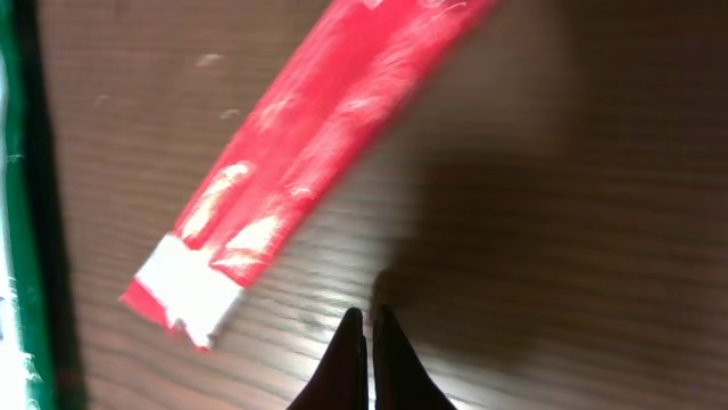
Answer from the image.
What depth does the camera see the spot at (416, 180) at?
9.5 centimetres

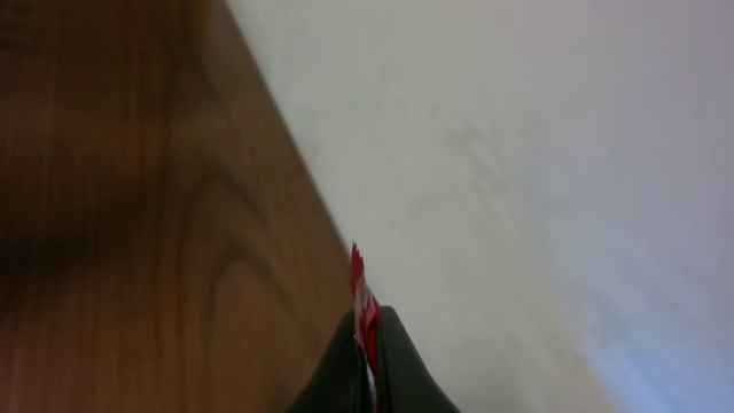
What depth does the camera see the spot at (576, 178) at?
18.5 centimetres

